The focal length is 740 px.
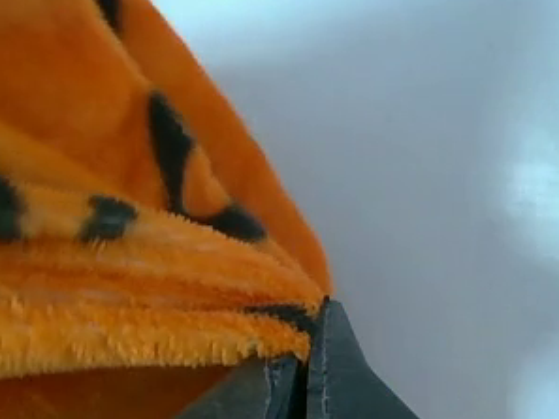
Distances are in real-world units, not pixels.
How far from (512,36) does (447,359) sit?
0.11 metres

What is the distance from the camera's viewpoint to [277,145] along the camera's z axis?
0.932ft

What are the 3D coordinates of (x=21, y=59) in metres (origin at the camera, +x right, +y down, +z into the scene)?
(-0.050, -0.029, 0.148)

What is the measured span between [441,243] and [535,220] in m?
0.03

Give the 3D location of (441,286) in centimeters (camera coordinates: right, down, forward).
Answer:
(5.6, 2.6, 24.8)

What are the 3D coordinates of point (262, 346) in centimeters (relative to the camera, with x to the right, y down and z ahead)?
(-0.2, 2.2, 11.6)

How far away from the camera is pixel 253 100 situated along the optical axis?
0.953 feet

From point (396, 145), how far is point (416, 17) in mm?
46

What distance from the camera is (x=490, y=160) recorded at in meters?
0.24

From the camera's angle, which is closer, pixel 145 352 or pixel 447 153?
pixel 145 352

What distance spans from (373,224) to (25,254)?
15.4 centimetres

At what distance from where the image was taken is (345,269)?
26.7 centimetres

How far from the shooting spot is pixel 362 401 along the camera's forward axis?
90 mm

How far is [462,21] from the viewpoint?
24.9 centimetres

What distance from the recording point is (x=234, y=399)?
0.304ft

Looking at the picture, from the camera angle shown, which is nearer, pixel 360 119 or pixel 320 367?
pixel 320 367

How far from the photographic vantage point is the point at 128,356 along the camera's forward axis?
0.12m

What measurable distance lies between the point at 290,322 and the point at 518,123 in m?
0.14

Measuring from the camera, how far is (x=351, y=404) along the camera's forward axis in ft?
0.29

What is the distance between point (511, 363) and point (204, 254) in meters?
0.14
